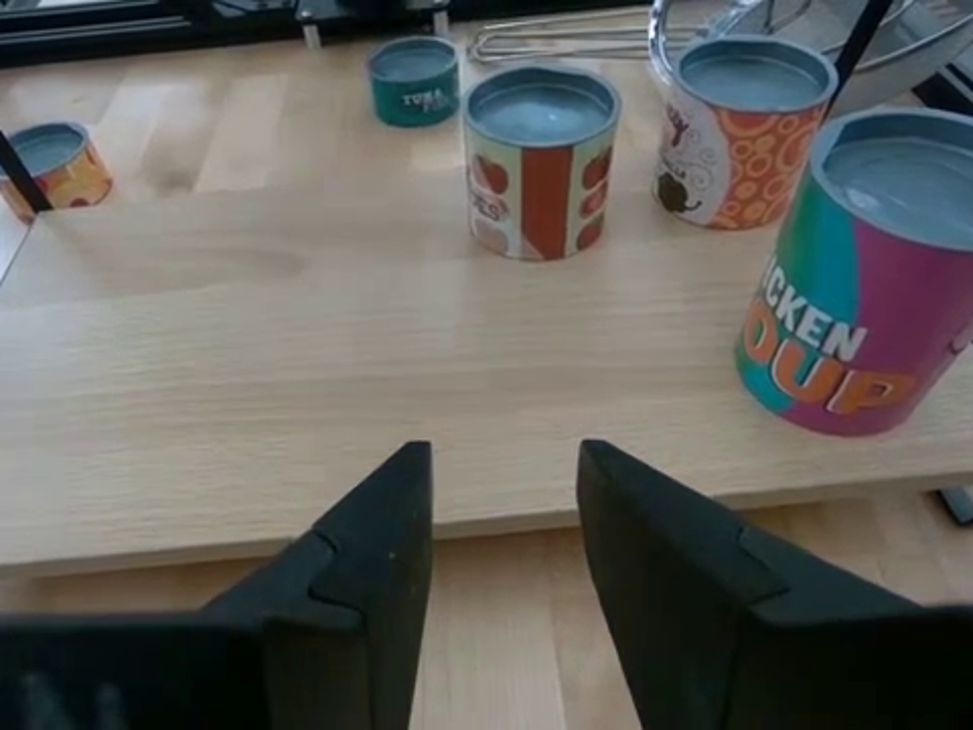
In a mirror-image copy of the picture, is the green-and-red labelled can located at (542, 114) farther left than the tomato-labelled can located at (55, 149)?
yes
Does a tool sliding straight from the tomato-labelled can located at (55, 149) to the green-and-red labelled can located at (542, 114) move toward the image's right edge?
yes
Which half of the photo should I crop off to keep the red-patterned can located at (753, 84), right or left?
left
